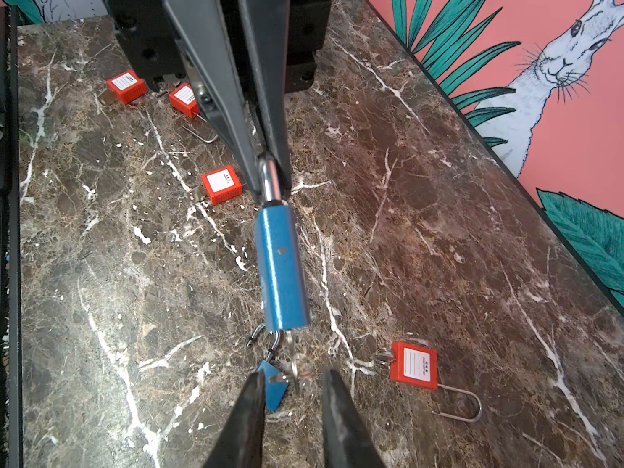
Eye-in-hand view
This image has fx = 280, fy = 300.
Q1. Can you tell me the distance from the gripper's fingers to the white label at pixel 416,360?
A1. Approximately 281 mm.

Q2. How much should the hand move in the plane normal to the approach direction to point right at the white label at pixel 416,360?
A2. Right 143 mm / down 184 mm.

